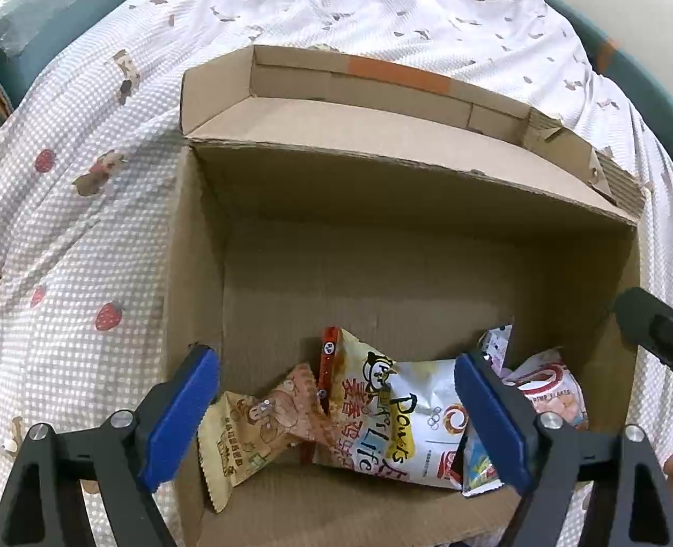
checked bedsheet visible - Yes
open cardboard box (x, y) - (387,175)
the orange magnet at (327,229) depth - Can't see any orange magnet
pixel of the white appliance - Not in this picture
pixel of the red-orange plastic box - Not visible
